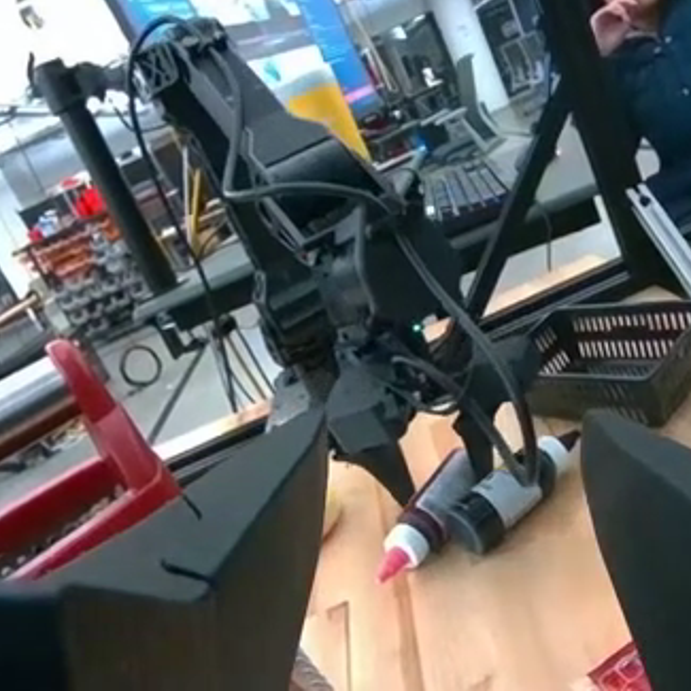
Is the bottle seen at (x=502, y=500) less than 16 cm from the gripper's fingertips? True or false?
False.
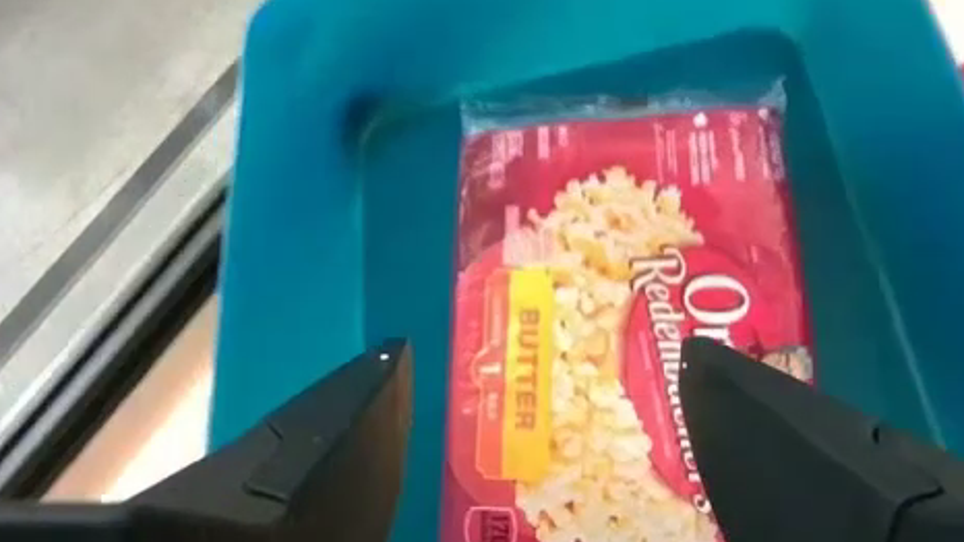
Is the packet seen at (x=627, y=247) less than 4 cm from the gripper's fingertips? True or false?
False.
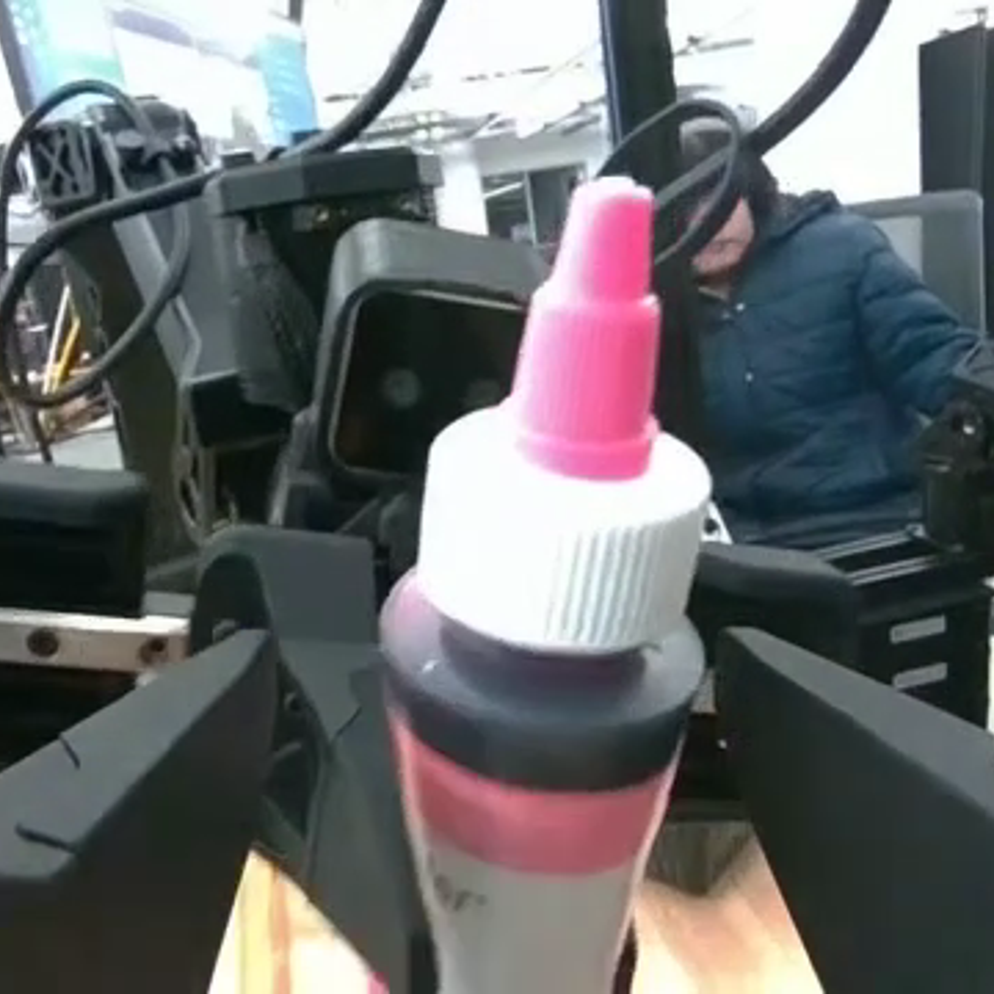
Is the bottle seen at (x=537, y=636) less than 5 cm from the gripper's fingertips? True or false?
True.
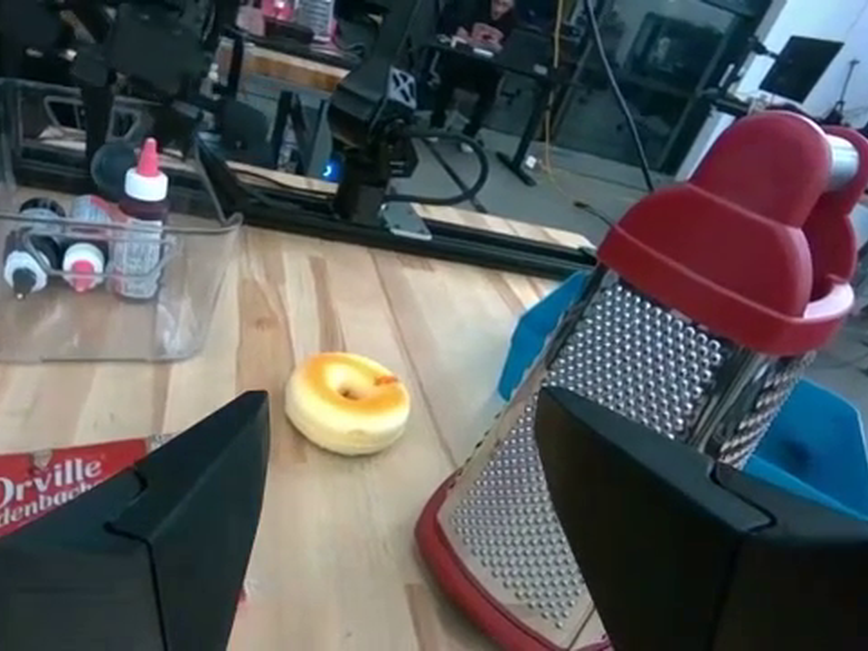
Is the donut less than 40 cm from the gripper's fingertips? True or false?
True.
